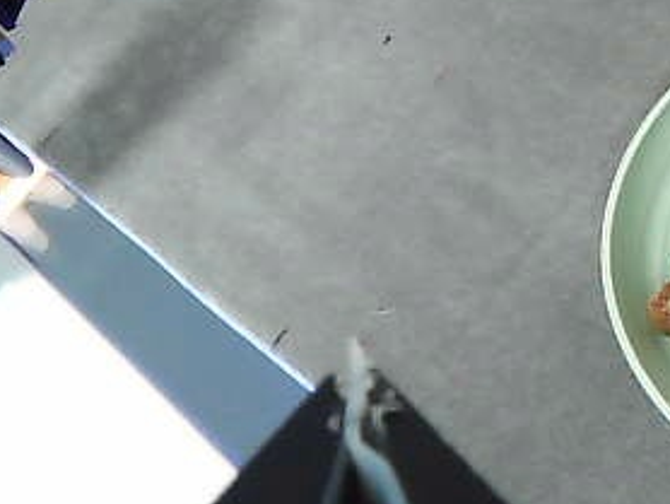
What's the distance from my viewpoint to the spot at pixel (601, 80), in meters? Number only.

0.450

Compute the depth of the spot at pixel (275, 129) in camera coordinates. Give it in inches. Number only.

20.7

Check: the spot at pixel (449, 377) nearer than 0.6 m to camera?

Yes

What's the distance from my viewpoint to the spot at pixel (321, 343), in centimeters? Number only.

45.9

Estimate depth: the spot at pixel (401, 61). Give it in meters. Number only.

0.508

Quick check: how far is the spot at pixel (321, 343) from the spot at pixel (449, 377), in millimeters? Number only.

62

